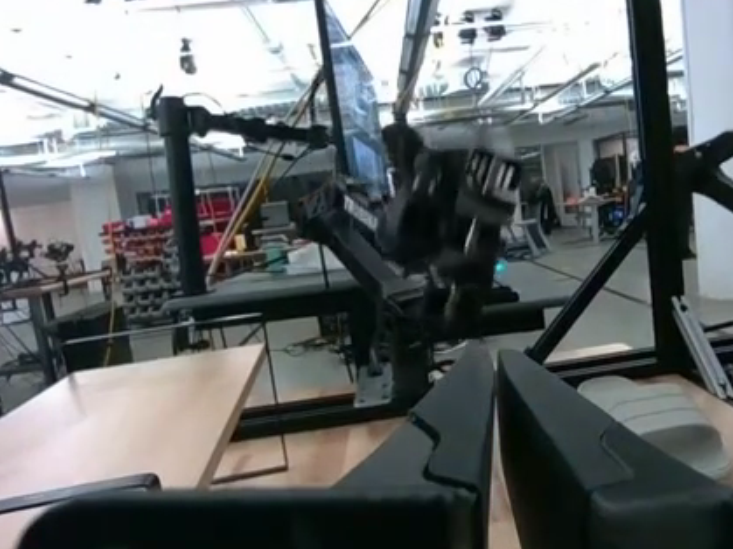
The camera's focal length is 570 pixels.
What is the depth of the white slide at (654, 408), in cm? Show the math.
True span ≈ 13.8 cm
Endpoints: (606, 376), (729, 458)
Span in the image = √((729 - 606)² + (458 - 376)²) = 148 px
Depth = focal length · true span / span in the image = 570 · 13.8 / 148 = 53.1 cm
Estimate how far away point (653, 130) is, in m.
0.735
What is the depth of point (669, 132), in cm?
73.4
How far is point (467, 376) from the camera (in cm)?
9.1
